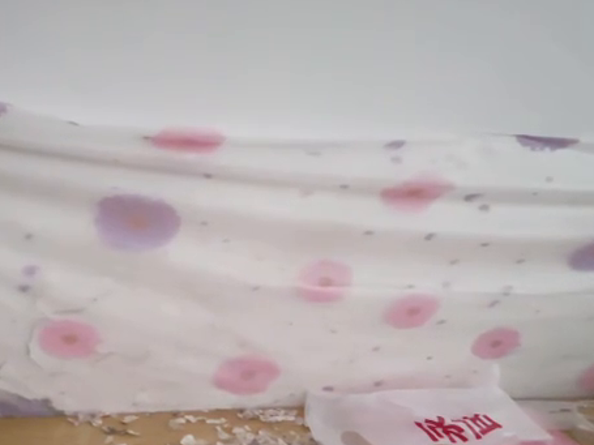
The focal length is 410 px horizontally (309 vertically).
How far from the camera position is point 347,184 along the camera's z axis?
1.676 ft

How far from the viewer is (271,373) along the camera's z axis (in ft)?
1.810

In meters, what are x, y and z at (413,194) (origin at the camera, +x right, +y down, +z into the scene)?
(0.129, -0.038, 0.539)

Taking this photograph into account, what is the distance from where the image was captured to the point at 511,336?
2.214 feet

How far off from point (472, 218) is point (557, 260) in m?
0.169

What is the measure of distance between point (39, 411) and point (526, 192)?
0.730m

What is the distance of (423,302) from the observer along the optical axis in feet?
1.962

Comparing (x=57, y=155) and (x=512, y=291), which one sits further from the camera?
(x=512, y=291)

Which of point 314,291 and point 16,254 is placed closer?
point 16,254

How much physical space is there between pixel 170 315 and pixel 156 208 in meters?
0.178

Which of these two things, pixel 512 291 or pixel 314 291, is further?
pixel 512 291

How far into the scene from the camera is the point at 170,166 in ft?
1.430

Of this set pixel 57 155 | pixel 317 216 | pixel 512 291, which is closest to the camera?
pixel 57 155

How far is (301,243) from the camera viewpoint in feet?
1.673

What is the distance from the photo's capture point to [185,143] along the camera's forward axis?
433 mm

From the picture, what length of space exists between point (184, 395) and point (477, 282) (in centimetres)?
45.7

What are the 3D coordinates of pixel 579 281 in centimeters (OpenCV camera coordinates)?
(39.2, 11.9, 67.1)

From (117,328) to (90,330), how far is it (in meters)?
0.034

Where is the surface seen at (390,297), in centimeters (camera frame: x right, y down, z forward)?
(12.4, 13.5, 57.9)

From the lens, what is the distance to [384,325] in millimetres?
594

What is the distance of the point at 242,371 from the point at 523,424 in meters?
0.410

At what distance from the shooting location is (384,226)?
0.533 m

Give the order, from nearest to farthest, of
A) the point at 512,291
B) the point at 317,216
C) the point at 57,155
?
1. the point at 57,155
2. the point at 317,216
3. the point at 512,291
